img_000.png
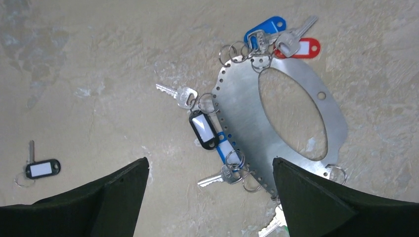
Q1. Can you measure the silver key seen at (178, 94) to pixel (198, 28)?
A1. 0.080 m.

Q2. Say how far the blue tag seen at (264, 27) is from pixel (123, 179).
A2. 0.212 m.

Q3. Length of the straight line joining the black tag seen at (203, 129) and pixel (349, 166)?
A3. 0.161 m.

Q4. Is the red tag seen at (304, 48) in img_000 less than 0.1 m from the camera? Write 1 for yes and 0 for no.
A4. 0

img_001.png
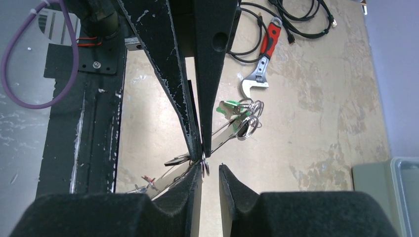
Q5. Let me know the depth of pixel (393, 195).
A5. 0.428 m.

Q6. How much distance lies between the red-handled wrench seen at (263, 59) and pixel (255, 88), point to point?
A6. 0.078 m.

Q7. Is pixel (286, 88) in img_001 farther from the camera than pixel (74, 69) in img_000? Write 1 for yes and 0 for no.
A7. 1

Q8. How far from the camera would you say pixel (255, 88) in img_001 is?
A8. 0.505 m.

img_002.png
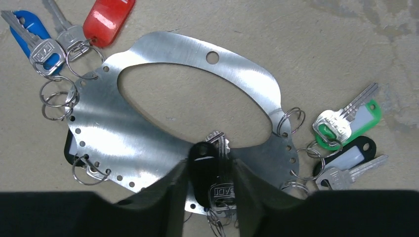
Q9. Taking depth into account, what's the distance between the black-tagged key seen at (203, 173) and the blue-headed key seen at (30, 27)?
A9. 0.160 m.

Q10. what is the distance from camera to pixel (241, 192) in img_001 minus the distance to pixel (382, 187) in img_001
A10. -0.367 m.

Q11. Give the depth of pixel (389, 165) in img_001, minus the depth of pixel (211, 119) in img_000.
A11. 0.191 m.

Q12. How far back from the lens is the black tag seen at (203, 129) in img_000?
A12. 0.242 m.

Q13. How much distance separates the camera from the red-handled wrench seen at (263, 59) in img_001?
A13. 0.517 m.

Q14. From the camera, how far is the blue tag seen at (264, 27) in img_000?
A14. 0.236 m.

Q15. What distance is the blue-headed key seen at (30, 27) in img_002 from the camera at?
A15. 0.152 m.

